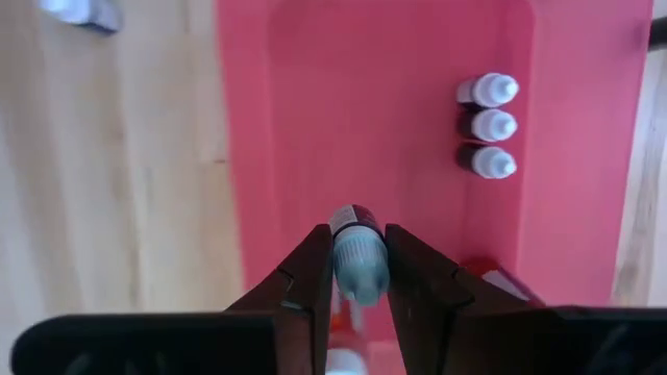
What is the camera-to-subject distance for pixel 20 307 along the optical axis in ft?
0.771

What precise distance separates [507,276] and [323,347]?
0.574 ft

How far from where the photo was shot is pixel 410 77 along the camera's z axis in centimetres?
21.0

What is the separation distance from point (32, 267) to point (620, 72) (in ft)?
1.342

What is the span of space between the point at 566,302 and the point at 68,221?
1.167 feet

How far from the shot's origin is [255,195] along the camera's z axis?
22.3 centimetres

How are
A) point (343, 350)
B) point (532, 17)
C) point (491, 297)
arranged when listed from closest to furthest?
1. point (491, 297)
2. point (343, 350)
3. point (532, 17)

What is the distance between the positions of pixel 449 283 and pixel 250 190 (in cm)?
17.3

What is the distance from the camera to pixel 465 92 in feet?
0.665

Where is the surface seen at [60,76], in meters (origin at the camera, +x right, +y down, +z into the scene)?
(-0.166, -0.067, 0.204)

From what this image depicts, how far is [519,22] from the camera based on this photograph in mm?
205

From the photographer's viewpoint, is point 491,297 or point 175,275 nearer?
point 491,297

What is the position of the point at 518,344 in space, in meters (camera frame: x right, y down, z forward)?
(0.026, 0.022, 0.046)

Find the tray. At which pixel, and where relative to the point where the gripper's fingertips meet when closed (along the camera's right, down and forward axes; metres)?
(584,156), offset (0.158, -0.039, 0.115)

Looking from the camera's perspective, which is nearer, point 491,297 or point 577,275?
point 491,297

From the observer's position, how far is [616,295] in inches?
9.74

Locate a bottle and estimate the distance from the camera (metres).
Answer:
[357, 259], 0.092 metres

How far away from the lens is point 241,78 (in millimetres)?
207

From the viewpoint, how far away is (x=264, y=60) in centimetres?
20.5
